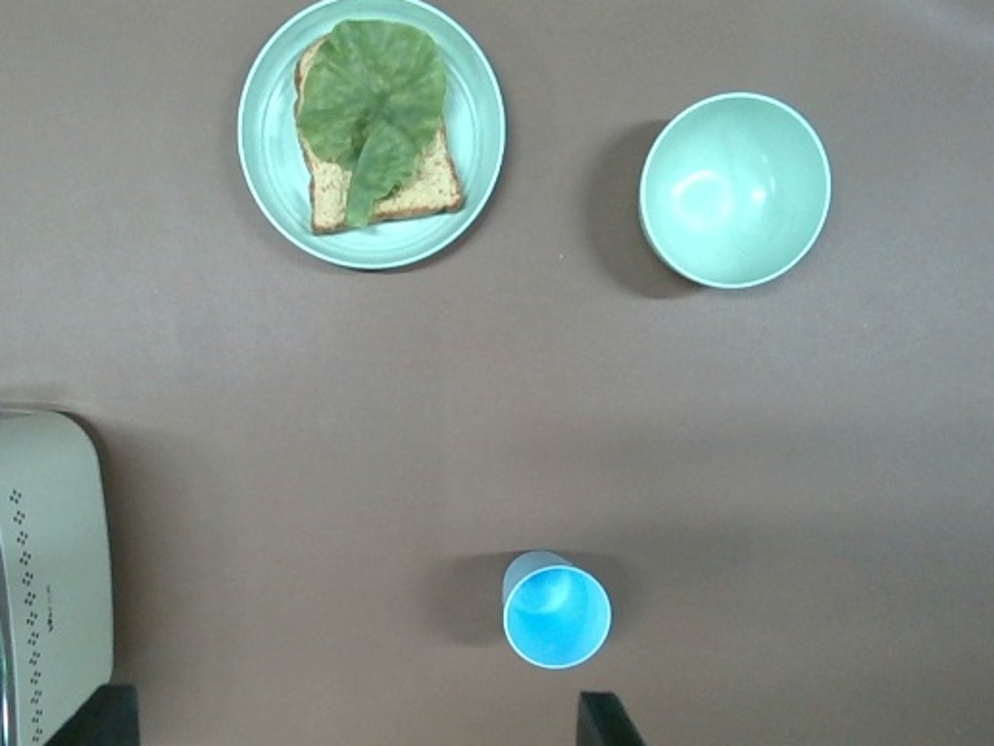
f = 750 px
object width the sky-blue cup at pixel (558,610): 8.4 cm.
